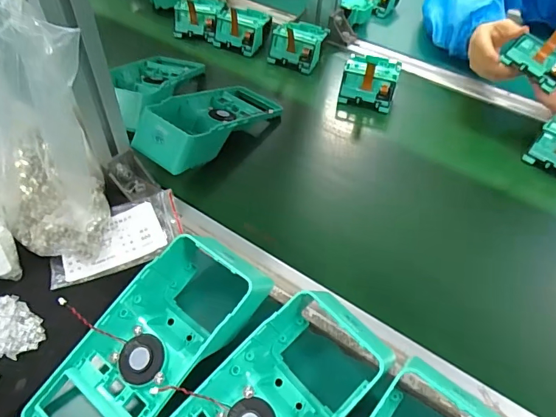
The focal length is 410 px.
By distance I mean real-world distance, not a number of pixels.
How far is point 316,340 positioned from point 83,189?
25.5cm

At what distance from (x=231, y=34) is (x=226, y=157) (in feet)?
0.87

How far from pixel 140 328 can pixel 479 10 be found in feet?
2.08

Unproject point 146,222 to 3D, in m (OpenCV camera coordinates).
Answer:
(-0.128, 0.014, 0.403)

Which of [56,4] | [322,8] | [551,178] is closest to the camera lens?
[56,4]

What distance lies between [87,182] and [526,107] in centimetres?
58.6

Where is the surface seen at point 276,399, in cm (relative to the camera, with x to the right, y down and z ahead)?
(-0.1, 13.7, 29.9)

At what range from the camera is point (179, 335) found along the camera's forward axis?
0.33 m

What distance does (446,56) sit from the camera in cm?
68.6

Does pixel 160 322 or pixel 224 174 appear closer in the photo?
pixel 160 322

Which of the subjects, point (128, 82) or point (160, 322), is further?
point (128, 82)

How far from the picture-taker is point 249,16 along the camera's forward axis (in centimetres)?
67.7

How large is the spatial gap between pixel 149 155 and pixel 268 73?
25.8 centimetres

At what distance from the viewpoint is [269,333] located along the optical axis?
31.0 cm

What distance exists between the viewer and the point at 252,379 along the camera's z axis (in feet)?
0.98

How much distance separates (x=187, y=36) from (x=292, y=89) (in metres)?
0.23

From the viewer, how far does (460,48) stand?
64.0cm

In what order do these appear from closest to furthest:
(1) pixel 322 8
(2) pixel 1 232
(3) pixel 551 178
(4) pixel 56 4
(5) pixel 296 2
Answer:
(4) pixel 56 4, (2) pixel 1 232, (3) pixel 551 178, (1) pixel 322 8, (5) pixel 296 2

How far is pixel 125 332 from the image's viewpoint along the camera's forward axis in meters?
0.32

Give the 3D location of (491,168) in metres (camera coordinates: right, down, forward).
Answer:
(0.268, -0.050, 0.522)

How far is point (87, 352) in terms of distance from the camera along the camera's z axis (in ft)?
1.01

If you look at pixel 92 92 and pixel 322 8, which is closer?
pixel 92 92

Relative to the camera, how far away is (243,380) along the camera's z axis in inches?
11.77
